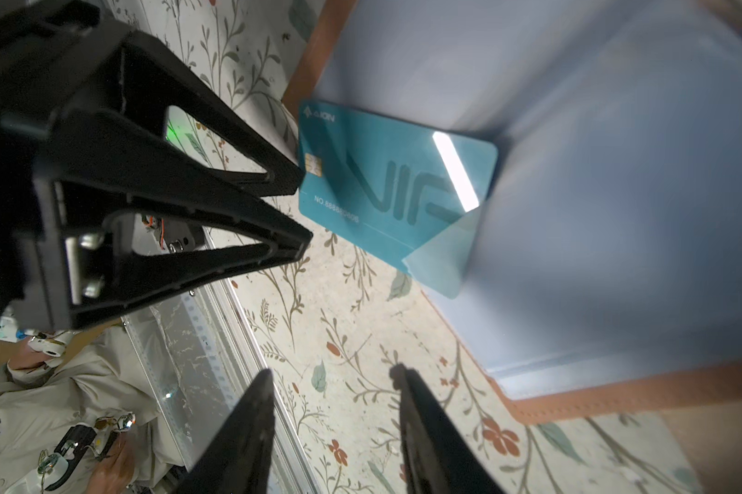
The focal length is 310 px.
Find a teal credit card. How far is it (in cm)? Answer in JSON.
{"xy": [396, 184], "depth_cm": 12.1}
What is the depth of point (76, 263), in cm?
8.7
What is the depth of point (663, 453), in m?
0.09
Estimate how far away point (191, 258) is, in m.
0.12
